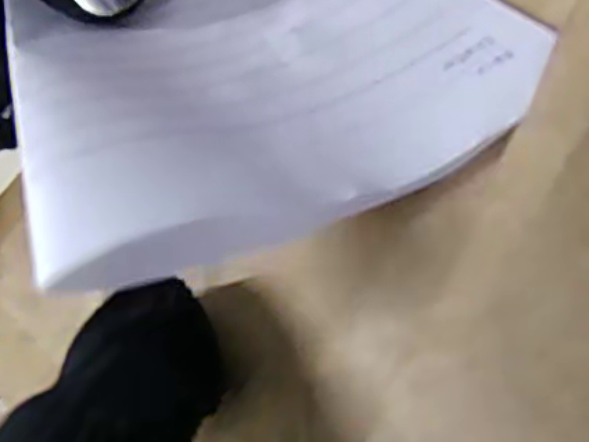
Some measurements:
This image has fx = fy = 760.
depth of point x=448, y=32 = 0.127 m
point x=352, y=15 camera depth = 0.132 m
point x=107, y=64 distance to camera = 0.129 m
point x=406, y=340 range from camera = 0.101 m
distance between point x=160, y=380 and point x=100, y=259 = 0.023 m
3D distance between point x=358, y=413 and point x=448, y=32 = 0.064 m
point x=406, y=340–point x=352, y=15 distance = 0.059 m
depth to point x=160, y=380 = 0.086 m
